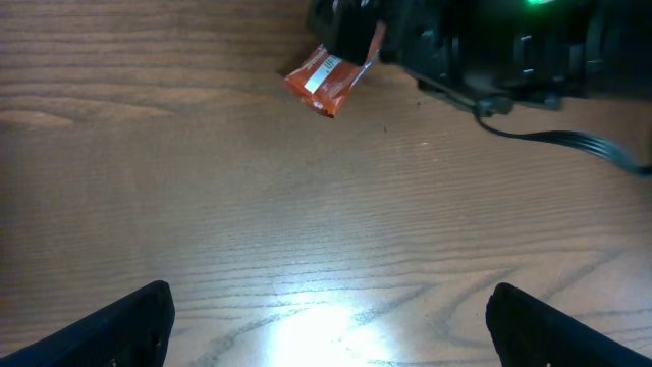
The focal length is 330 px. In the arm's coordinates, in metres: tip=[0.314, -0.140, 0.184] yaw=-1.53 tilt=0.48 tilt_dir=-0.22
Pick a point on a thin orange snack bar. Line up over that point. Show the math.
Thin orange snack bar: pixel (322, 81)
Going straight down, the gripper lands at: (298, 225)
Gap right in the image: about 0.017 m
Gap up in the image: about 0.115 m
Image right, in the arm's axes = (cos(yaw), sin(yaw)) = (cos(-1.53), sin(-1.53)) = (0.041, -0.999)
Image up, in the arm's axes = (-sin(yaw), cos(yaw)) = (0.999, 0.041)
Move = gap right * image right + gap up * image up = 0.017 * (0.041, -0.999) + 0.115 * (0.999, 0.041) = (0.116, -0.012) m
Target = tip + move = (0.314, -0.140) + (0.116, -0.012) = (0.430, -0.152) m
Length of the move = sqrt(0.116^2 + (-0.012)^2) = 0.117 m
Already lined up (within 0.02 m)? 0.117 >= 0.02, so no
